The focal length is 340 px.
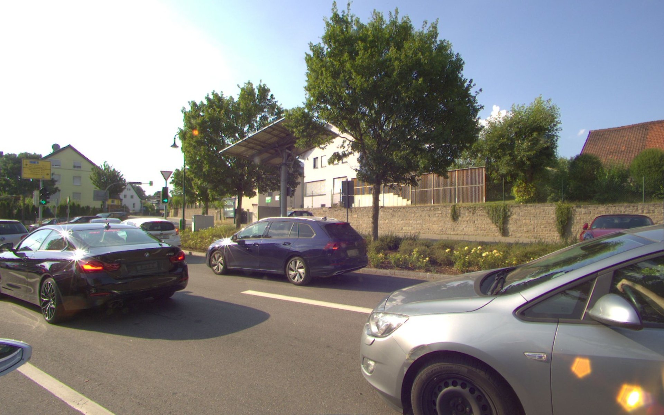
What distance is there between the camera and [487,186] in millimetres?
26693

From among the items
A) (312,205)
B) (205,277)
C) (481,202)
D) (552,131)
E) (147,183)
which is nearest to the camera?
(205,277)

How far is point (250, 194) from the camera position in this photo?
18560 mm

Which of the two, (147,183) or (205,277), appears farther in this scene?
(147,183)

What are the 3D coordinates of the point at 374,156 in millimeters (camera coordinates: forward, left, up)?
(10566, -1309, 1705)

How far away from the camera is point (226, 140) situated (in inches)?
727

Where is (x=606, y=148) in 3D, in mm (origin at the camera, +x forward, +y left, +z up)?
(33750, -27187, 6201)

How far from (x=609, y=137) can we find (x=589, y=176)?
74.3 ft

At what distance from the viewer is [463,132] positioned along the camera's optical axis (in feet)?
30.5

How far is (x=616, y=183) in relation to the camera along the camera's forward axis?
17985mm

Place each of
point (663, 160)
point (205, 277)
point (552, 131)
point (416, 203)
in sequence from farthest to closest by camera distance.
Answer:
point (416, 203), point (552, 131), point (663, 160), point (205, 277)

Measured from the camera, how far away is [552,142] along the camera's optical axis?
68.8 feet

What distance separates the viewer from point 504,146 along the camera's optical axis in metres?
19.7

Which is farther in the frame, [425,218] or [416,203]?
[416,203]

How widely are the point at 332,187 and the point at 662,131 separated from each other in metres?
32.5

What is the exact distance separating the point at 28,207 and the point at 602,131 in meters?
70.7

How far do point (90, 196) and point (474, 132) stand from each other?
69.8 metres

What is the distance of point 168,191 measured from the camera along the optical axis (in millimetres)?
24617

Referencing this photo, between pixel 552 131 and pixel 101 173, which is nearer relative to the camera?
pixel 552 131

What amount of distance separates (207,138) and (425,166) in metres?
11.5

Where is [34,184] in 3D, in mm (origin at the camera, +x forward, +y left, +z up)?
(41564, 36454, 3407)

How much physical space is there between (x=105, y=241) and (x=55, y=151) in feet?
224

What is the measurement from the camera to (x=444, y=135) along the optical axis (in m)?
9.08
